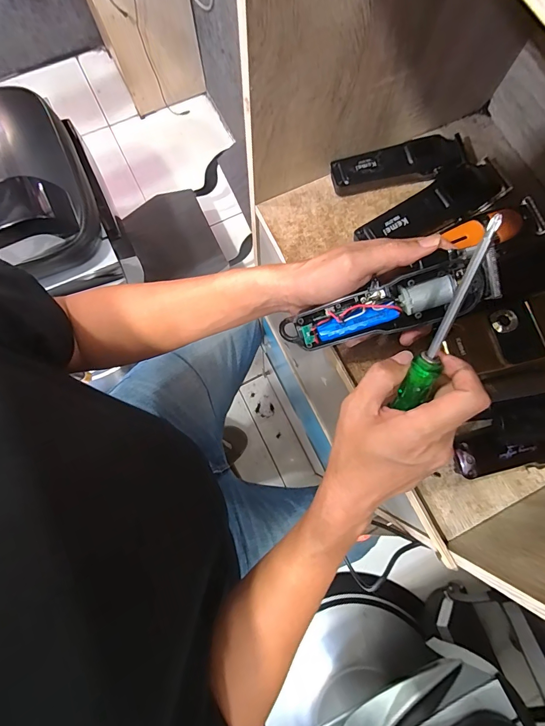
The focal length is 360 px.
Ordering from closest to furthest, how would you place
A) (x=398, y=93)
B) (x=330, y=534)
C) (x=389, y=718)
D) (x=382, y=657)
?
(x=330, y=534)
(x=398, y=93)
(x=389, y=718)
(x=382, y=657)

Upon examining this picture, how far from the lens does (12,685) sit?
159 mm

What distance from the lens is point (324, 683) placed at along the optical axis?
0.96m

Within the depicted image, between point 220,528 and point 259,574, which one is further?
point 220,528

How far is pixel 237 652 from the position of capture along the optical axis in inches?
12.93

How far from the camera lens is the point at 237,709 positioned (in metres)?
0.32

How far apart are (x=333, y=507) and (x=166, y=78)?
5.412 feet

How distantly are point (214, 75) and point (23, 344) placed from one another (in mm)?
1497

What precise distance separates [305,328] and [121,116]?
1593 mm

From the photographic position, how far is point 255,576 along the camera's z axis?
34.7 cm

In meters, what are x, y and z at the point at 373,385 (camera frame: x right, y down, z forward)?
(0.077, 0.017, 0.278)

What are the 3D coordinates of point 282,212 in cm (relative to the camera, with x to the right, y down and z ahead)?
(1.1, -16.2, 39.0)

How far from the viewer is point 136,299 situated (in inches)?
14.77

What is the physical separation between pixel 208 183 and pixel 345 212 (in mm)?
954

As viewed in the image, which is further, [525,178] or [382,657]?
[382,657]

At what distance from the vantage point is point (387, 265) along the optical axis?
11.09 inches

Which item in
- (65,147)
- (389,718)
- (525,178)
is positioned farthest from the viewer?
(65,147)

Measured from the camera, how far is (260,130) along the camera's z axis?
302 mm

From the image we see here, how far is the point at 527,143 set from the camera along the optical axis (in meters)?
0.38

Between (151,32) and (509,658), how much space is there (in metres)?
2.19

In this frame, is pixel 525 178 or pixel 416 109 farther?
pixel 525 178

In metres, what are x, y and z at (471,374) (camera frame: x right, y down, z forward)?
(0.138, 0.008, 0.253)

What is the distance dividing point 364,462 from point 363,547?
0.58 metres
